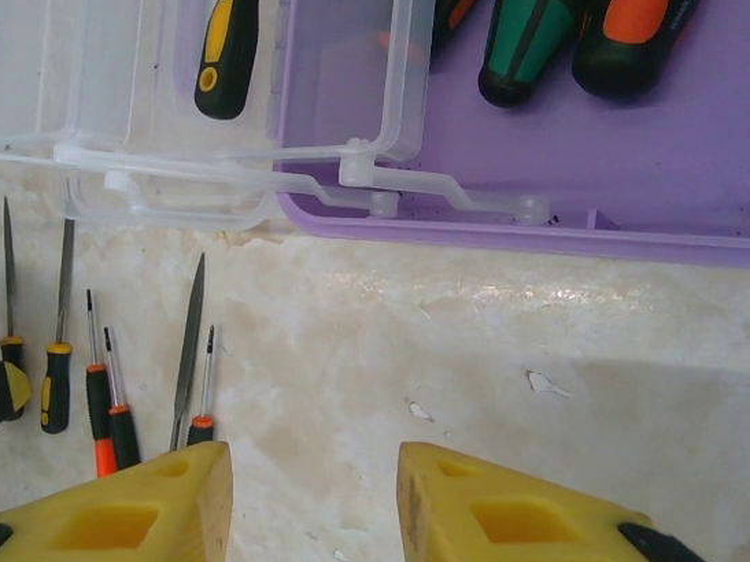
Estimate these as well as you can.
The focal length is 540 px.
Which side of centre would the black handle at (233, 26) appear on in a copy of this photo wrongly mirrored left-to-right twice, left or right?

Left

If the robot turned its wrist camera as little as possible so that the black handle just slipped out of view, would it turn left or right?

Right

